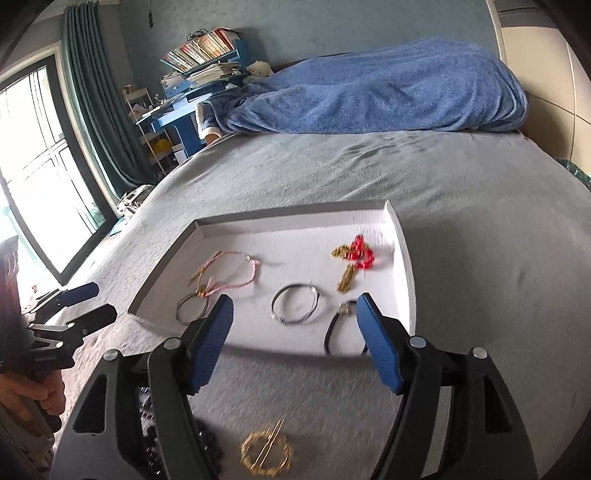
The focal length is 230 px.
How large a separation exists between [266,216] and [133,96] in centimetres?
221.7

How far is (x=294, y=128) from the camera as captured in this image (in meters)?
0.801

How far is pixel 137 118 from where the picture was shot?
1478mm

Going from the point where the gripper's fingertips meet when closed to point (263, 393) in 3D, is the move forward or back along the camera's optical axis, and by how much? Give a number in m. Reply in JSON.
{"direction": "forward", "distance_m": 0.026}

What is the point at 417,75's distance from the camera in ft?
1.869

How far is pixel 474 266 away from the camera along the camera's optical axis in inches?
7.49

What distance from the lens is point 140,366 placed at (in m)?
0.062

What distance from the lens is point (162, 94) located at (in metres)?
1.510

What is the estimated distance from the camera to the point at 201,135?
0.888 meters

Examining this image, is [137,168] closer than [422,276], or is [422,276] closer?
[422,276]

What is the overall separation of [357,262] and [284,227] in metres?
0.118

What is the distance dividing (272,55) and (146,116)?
984mm

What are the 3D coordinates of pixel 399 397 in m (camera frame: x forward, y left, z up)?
(0.126, -0.079, -0.116)

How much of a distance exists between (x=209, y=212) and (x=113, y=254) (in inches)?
9.91

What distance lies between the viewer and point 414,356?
0.064m

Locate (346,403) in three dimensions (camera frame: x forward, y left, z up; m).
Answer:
(0.135, -0.040, -0.121)

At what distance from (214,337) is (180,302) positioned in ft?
0.664

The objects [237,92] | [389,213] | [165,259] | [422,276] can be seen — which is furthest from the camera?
[237,92]

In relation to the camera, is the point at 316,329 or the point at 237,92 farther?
the point at 237,92

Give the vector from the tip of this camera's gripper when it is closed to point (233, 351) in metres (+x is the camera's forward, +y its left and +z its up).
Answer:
(0.043, 0.051, -0.056)

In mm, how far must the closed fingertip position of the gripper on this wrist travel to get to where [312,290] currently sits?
100

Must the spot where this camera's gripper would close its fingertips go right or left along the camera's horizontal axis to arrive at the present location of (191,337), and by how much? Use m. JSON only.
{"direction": "left", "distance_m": 0.040}

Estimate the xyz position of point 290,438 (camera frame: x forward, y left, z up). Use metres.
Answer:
(0.122, 0.002, -0.145)

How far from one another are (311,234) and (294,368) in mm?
173

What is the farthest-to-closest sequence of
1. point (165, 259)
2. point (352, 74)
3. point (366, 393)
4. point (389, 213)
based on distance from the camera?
point (352, 74) > point (165, 259) > point (389, 213) > point (366, 393)

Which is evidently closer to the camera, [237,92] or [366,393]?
[366,393]

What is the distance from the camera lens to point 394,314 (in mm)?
180
